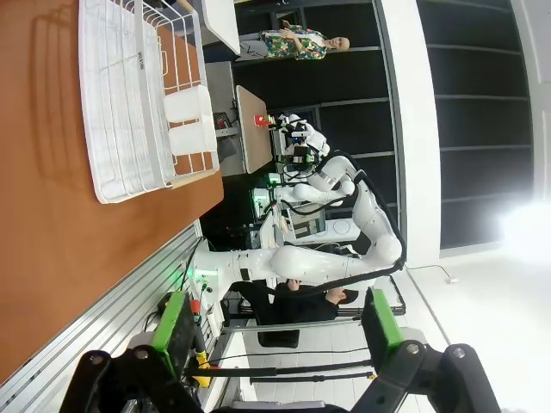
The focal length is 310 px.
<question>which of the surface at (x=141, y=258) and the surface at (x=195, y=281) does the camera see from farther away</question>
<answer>surface at (x=195, y=281)</answer>
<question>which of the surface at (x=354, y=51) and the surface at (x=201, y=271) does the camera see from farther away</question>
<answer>surface at (x=354, y=51)</answer>
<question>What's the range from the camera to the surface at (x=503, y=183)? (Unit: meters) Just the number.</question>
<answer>4.10</answer>
